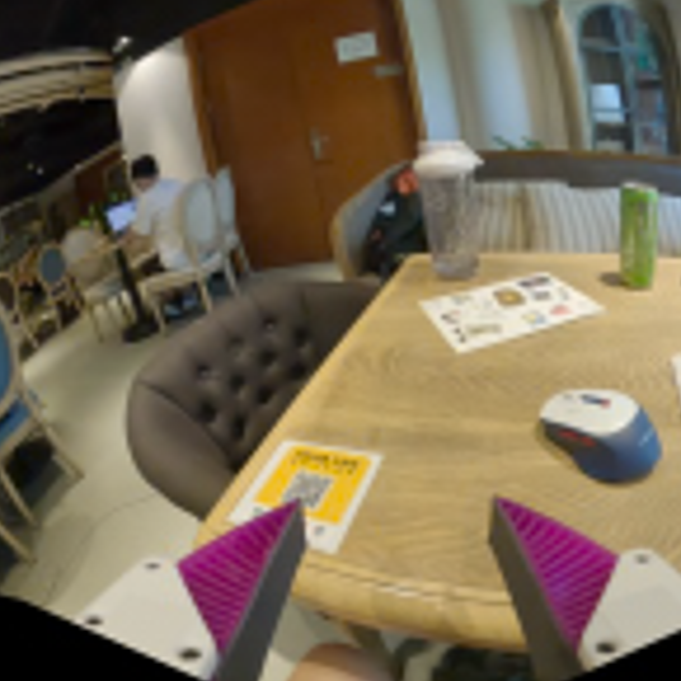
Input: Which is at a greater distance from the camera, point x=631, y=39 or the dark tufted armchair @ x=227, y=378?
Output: point x=631, y=39
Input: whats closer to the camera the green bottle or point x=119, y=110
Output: the green bottle
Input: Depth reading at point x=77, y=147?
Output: 499.3 centimetres
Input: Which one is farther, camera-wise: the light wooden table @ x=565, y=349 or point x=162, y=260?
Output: point x=162, y=260
